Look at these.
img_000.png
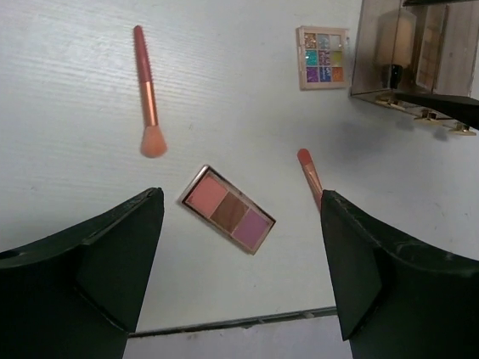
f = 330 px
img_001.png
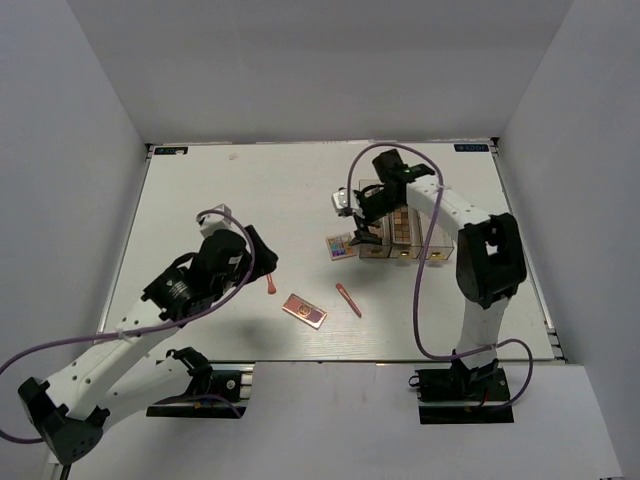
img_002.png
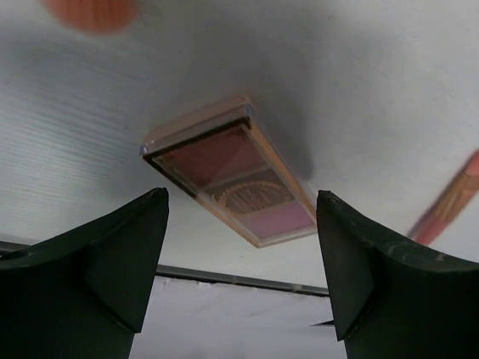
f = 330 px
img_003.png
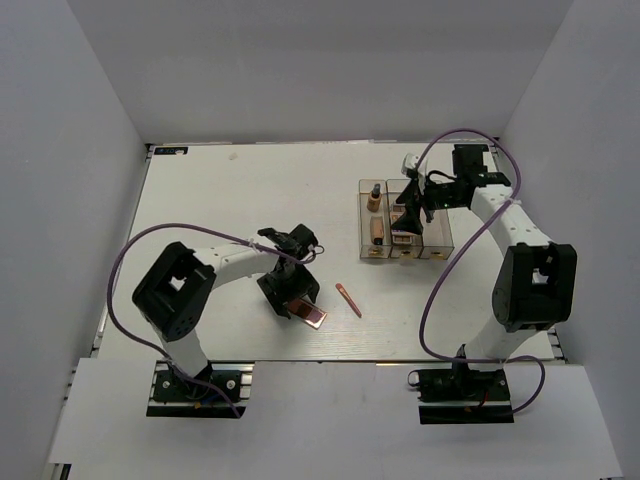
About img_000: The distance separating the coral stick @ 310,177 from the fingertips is 25.9 centimeters.
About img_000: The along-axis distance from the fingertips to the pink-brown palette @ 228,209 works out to 9.8 centimeters.
